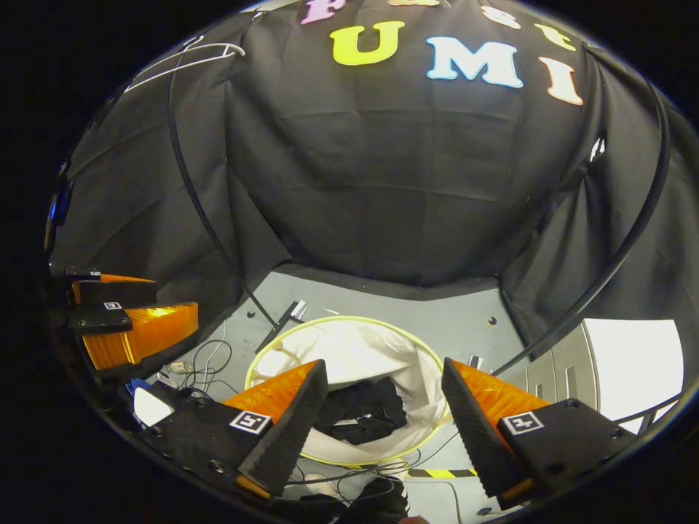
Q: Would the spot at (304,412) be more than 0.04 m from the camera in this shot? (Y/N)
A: Y
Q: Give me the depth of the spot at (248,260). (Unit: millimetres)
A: Looks like 1145 mm.
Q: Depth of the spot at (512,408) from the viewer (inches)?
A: 2.5 in from the camera.
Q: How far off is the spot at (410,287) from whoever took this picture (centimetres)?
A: That's 110.2 cm.
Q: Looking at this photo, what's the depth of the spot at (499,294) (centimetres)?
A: Maybe 103.5 cm.
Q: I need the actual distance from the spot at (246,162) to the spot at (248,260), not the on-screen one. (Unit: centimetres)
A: Roughly 55.5 cm.
